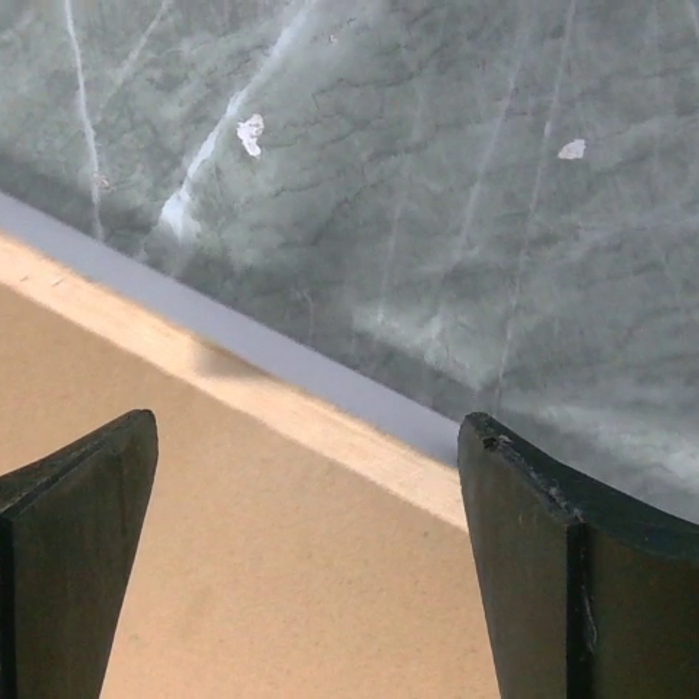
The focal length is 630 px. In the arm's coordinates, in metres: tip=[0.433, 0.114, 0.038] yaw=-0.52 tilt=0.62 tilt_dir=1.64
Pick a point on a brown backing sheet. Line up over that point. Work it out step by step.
Brown backing sheet: at (303, 593)
Spot straight below the gripper: (313, 417)
Error right in the picture ~ -0.008 m
Error up in the picture ~ -0.065 m
Picture right, in the arm's axes = (cos(yaw), sin(yaw)) = (cos(-0.52), sin(-0.52)) = (0.868, -0.497)
Picture up, in the arm's axes = (-sin(yaw), cos(yaw)) = (0.497, 0.868)
Move = error right * picture right + error up * picture up = -0.008 * (0.868, -0.497) + (-0.065) * (0.497, 0.868) = (-0.039, -0.052) m
Target = tip + move = (0.433, 0.114) + (-0.039, -0.052) = (0.394, 0.062) m
Distance to move = sqrt((-0.039)**2 + (-0.052)**2) = 0.065 m
Lined up already (within 0.02 m)? 0.065 >= 0.02, so no
